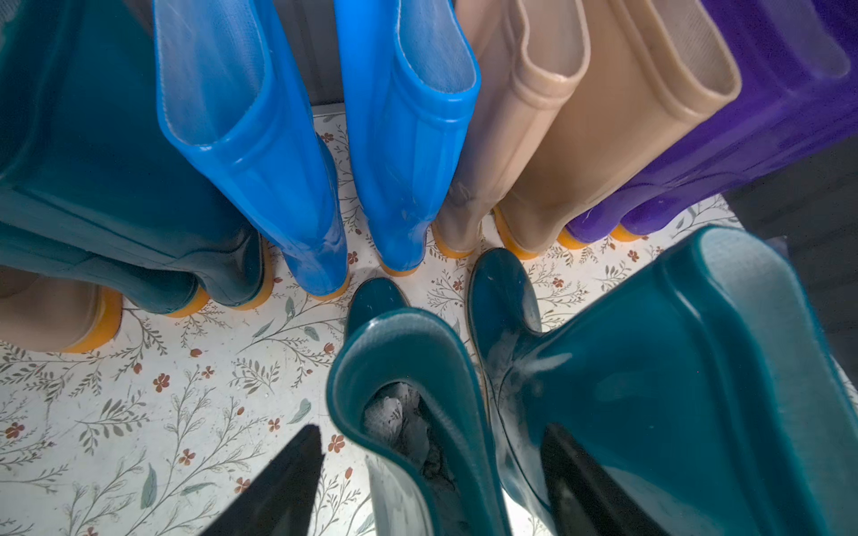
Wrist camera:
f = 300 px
Query: What's the lateral misalignment of the teal boot at (x=686, y=378) relative to the jaws?
Result: Right 10.1 cm.
Query: What is the remaining forward travel for the fingers to reach the teal boot at (x=686, y=378)?
Result: 2.4 cm.
